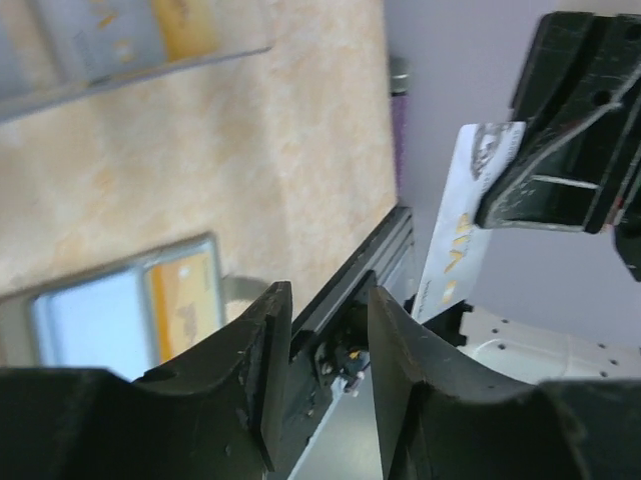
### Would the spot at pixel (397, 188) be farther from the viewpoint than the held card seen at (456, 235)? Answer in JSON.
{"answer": true}

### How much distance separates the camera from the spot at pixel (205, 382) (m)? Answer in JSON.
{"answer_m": 0.068}

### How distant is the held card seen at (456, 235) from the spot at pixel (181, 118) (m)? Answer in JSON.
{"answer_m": 0.218}

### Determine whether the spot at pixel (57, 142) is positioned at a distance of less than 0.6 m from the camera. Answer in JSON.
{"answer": true}

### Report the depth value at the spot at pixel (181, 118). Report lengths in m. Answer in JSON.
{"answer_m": 0.305}

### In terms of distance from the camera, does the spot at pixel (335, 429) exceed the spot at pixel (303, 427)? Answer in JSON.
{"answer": true}

